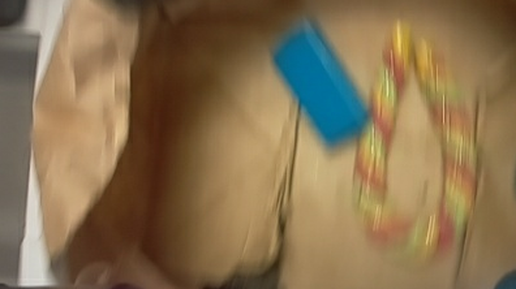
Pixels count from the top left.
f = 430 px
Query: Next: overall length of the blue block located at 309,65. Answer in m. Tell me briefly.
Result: The estimated length of the blue block located at 309,65 is 0.067 metres.
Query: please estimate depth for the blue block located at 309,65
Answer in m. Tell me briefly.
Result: The camera sees the blue block located at 309,65 at a depth of 0.232 metres.
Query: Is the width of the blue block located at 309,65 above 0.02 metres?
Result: yep
